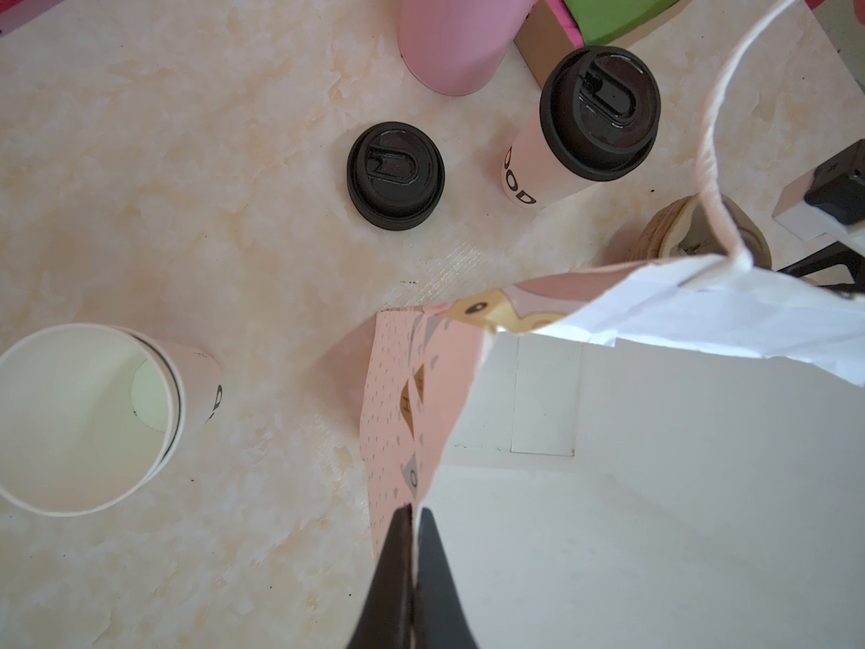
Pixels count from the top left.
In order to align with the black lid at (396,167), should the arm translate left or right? Left.
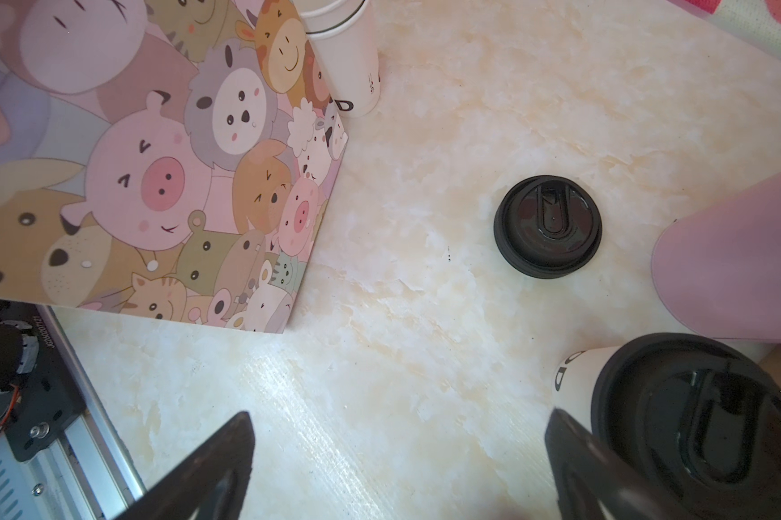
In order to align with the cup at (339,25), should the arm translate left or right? Left.
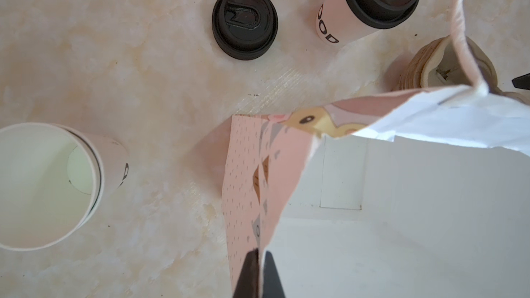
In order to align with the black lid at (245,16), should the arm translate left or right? Left.
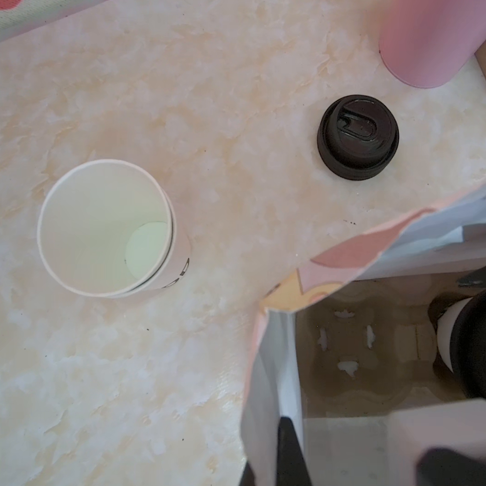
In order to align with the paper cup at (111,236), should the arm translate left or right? Left.
